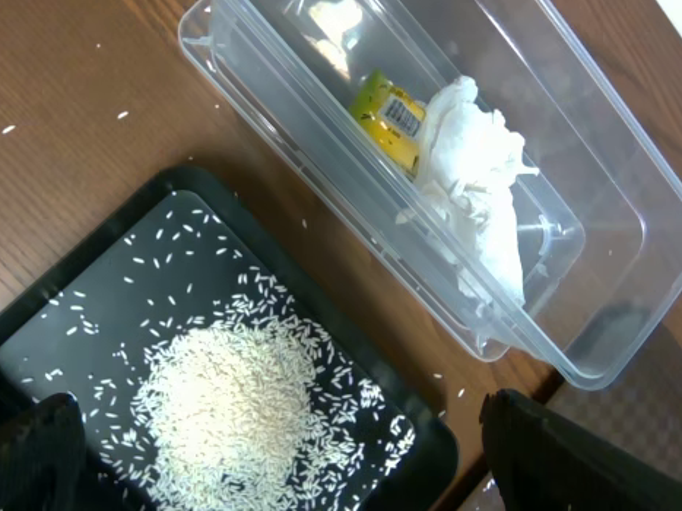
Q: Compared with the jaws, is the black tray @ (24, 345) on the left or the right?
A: I'm going with left.
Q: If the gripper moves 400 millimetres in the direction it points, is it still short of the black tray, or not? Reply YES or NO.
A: NO
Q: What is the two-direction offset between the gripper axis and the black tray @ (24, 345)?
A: You'd move 152 millimetres left and 103 millimetres down.
